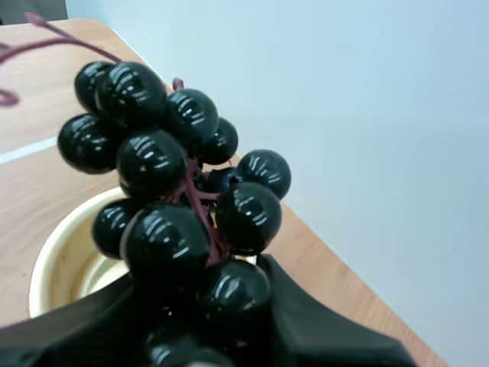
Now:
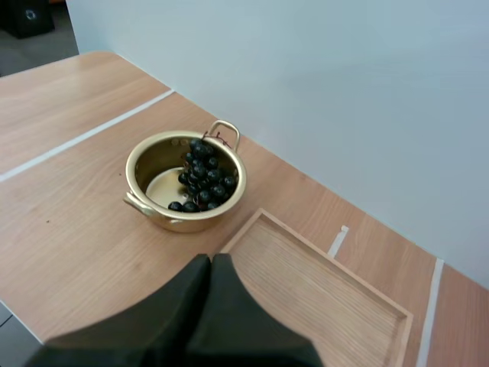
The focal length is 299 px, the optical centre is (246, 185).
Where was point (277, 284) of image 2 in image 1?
out of view
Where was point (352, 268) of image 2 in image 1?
out of view
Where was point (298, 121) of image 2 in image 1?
[359, 193]
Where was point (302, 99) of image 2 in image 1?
[378, 165]
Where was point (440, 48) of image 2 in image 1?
out of view
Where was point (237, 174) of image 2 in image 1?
hidden
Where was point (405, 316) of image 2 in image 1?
out of view
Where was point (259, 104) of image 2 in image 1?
[301, 151]
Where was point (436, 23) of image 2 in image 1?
out of view
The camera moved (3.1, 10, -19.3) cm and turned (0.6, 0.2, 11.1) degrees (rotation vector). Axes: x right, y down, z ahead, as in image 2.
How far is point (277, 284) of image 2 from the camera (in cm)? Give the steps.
In image 1: out of view, so can't triangulate
Estimated depth: about 40.4 cm
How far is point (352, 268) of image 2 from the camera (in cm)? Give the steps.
In image 1: out of view, so can't triangulate
Estimated depth: about 45.7 cm
